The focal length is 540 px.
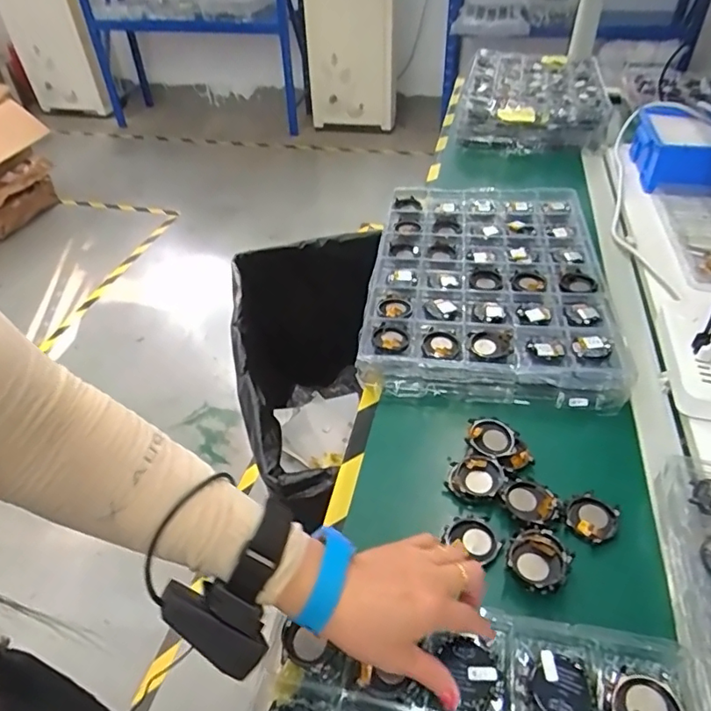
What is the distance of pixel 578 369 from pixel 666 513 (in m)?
0.167

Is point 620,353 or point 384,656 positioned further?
point 620,353

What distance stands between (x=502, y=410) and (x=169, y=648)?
961mm

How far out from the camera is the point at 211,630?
32.1cm

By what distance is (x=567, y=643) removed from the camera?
0.404 m

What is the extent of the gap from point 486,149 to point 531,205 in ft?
1.108

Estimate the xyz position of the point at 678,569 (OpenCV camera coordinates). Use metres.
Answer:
(0.260, 0.172, 0.434)

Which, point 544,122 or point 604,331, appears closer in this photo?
point 604,331

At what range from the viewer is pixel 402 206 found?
0.898 meters

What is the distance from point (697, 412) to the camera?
1.850 feet

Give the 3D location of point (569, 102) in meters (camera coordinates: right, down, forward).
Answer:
(0.438, -0.519, 1.105)

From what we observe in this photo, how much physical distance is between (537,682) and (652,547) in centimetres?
18.9

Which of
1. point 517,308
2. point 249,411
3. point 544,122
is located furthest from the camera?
point 544,122

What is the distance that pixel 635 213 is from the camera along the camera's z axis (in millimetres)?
933

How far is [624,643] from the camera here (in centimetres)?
39.0

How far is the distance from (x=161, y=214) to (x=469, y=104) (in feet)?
6.287

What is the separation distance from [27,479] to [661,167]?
1.068m

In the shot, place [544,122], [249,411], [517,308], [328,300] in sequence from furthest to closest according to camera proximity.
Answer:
[328,300] > [544,122] > [249,411] > [517,308]

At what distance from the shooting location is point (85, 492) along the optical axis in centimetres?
30.8

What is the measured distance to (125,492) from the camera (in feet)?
1.022

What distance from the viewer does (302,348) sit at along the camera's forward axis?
1384 mm

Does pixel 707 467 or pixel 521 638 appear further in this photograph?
pixel 707 467

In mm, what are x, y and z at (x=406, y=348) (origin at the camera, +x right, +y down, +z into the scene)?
(61, -8, 639)
